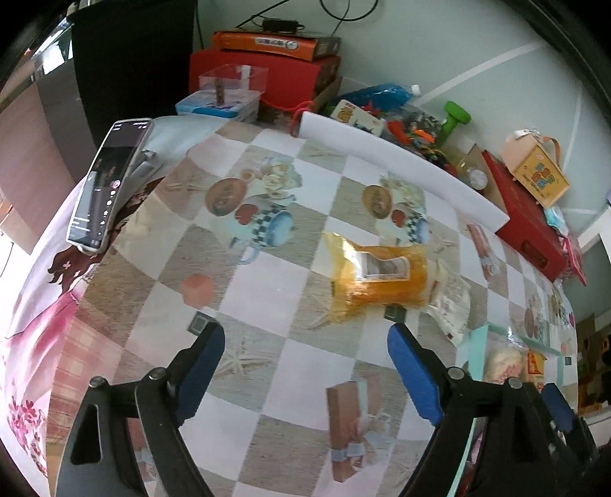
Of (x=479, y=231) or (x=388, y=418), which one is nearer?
(x=388, y=418)

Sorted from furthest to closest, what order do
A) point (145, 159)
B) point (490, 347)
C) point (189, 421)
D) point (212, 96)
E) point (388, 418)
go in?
point (212, 96) → point (145, 159) → point (490, 347) → point (388, 418) → point (189, 421)

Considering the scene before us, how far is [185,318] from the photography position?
0.174 meters

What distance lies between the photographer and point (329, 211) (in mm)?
251

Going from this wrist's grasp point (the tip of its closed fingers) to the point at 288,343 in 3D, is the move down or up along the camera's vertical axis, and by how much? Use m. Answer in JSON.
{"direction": "down", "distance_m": 0.031}

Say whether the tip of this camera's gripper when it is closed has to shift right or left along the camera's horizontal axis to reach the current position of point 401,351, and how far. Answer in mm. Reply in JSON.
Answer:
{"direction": "right", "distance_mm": 43}

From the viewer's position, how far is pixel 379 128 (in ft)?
1.289

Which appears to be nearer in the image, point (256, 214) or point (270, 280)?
point (270, 280)

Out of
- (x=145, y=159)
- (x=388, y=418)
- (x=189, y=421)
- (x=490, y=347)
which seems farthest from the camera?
(x=145, y=159)

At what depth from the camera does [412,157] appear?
1.002 ft

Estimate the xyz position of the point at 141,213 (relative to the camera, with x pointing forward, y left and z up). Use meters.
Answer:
(0.173, 0.148, 0.045)

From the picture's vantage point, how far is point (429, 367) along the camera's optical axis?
0.073 meters

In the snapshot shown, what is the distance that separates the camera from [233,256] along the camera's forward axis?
0.209 metres

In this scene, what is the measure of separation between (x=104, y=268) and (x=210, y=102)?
363mm

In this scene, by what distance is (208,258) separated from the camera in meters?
0.201

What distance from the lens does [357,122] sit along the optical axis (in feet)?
1.257

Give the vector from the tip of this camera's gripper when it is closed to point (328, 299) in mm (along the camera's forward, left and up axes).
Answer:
(79, -22, 2)

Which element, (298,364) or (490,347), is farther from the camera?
(490,347)

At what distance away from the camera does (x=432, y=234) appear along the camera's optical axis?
0.883 feet

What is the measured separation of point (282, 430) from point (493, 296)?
0.317 m

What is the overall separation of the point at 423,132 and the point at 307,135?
0.306 metres

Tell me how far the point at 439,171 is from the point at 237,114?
354 mm

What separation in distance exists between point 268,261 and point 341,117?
0.330 metres

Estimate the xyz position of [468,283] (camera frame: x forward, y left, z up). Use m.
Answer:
(0.253, -0.215, -0.026)

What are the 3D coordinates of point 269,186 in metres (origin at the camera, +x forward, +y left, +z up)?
(0.249, 0.039, 0.085)

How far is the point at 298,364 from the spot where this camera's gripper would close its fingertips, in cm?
6.7

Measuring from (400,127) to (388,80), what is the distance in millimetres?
178
